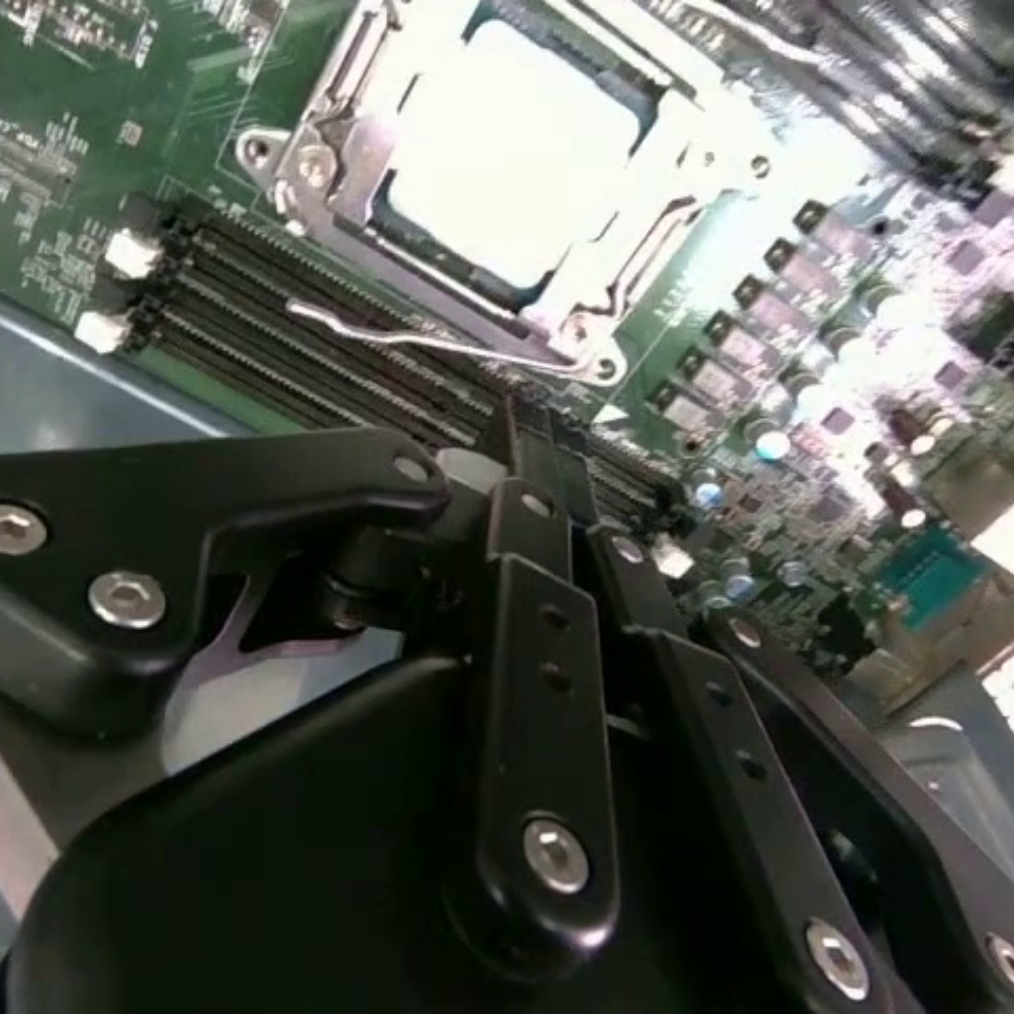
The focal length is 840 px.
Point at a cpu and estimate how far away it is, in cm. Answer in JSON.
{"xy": [512, 146], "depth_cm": 17.3}
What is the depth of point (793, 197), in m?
0.183
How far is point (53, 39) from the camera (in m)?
0.172
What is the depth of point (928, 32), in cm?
16.5
